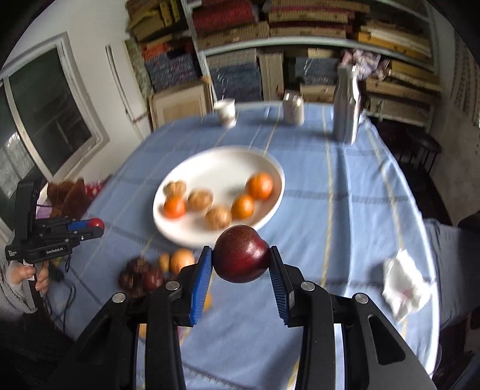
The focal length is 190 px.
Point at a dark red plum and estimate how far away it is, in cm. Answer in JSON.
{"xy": [241, 253], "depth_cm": 11.1}
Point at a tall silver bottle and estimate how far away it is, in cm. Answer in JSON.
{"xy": [345, 104], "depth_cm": 34.8}
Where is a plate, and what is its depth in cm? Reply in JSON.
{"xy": [222, 162], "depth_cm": 42.4}
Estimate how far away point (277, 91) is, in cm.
120.9
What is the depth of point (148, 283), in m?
0.234
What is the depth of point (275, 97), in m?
1.250
